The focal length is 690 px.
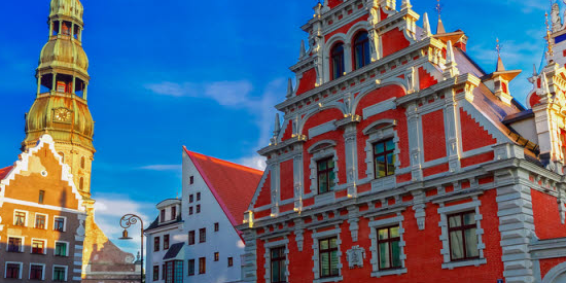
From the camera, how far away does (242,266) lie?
43929mm

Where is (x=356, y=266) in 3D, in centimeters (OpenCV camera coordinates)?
(305, 517, 2886)

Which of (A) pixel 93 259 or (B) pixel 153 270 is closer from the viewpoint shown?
(B) pixel 153 270

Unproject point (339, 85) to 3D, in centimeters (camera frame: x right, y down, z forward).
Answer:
(262, -260, 3215)

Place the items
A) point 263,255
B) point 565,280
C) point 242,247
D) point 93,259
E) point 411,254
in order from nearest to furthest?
point 565,280, point 411,254, point 263,255, point 242,247, point 93,259

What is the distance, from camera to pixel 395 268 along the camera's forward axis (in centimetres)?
2743

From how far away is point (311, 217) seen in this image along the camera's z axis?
31.6 meters

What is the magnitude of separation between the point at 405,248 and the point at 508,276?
459 centimetres

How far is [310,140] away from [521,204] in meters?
11.7

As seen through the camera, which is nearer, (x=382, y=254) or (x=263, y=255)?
(x=382, y=254)

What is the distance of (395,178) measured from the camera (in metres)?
28.3

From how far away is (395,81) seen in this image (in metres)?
29.6

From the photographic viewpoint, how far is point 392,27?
3055 centimetres

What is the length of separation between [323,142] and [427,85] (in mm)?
5821

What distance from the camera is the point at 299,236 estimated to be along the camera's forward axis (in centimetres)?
3199

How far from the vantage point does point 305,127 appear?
33.7 m

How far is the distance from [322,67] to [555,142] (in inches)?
454

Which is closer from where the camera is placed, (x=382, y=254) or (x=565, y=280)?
(x=565, y=280)

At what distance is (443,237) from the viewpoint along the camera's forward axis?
25846mm

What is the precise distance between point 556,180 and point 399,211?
5889mm

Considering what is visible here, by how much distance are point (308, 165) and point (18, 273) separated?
25.6 meters

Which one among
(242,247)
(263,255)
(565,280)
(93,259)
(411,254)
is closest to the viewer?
(565,280)

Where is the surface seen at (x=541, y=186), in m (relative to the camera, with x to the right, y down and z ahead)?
(9.32, 1.62, 25.24)
